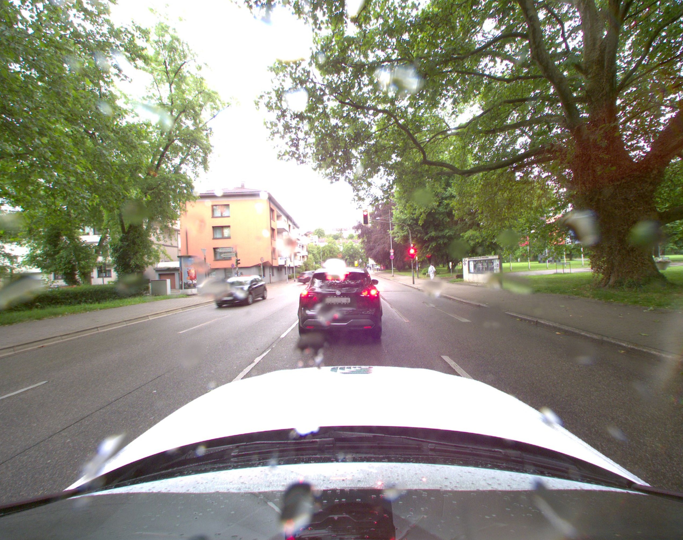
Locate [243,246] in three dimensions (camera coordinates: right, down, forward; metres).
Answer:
(-12.72, -2.95, 34.14)

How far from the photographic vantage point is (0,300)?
37.6 feet

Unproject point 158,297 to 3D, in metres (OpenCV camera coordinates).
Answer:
(-11.53, 1.71, 16.70)

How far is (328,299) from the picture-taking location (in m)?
5.28

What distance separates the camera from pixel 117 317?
980 cm

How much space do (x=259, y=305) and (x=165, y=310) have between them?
389 cm

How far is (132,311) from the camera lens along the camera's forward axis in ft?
37.3

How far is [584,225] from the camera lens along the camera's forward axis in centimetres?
874

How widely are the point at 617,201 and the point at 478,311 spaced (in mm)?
6025

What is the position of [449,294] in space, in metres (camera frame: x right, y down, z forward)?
(5.62, 1.27, 13.35)

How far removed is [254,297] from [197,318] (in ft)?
13.4

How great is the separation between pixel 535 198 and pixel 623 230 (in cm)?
1262

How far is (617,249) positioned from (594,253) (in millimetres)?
641

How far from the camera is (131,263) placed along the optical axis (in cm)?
1750

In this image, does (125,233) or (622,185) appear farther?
(125,233)

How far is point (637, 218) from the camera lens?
8.71m

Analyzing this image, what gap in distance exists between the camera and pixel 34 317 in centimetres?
991

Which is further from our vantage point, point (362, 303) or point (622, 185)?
point (622, 185)

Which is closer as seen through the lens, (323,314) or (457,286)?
(323,314)

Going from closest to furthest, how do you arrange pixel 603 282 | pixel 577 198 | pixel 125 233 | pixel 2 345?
1. pixel 2 345
2. pixel 577 198
3. pixel 603 282
4. pixel 125 233

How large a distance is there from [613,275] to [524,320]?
17.8 feet

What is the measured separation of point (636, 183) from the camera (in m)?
8.78

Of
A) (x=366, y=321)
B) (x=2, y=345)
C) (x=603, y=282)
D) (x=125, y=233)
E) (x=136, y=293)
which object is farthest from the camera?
(x=136, y=293)
